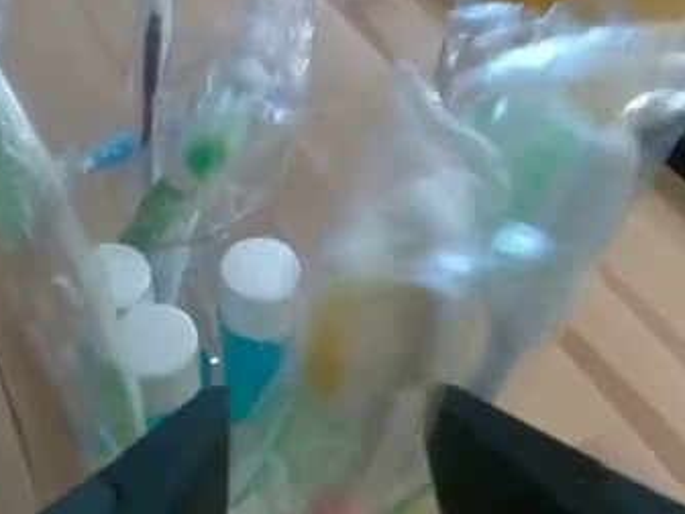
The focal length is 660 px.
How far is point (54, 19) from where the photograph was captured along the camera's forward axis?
397 millimetres

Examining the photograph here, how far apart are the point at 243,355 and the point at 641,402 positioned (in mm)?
183

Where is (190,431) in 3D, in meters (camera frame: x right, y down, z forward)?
(-0.020, 0.023, 0.084)

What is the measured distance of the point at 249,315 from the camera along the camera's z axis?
174 millimetres

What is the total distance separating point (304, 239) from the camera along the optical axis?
0.313 m

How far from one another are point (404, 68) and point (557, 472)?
0.366m

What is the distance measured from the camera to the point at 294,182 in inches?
13.23

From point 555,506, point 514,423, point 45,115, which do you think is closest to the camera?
point 555,506

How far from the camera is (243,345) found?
179mm

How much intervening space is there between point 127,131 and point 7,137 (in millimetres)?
241

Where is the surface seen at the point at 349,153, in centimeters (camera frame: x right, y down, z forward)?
(0.3, -5.4, 35.6)

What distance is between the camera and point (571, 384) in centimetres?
28.2

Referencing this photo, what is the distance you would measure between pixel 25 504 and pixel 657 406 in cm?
24.9

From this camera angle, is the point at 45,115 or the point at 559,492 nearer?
the point at 559,492

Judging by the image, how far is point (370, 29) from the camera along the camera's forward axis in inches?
17.19

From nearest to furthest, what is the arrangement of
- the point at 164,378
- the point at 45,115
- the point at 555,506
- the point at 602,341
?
the point at 555,506
the point at 164,378
the point at 602,341
the point at 45,115

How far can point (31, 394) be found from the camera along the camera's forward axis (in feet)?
0.790

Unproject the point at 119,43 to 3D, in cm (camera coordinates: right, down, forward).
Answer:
(-13.4, -12.8, 39.1)

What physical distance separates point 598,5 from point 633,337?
0.141 m

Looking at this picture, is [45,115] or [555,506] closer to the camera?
[555,506]

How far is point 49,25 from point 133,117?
10.2cm

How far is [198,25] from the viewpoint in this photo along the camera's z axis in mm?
414

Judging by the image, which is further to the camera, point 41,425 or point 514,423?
point 41,425
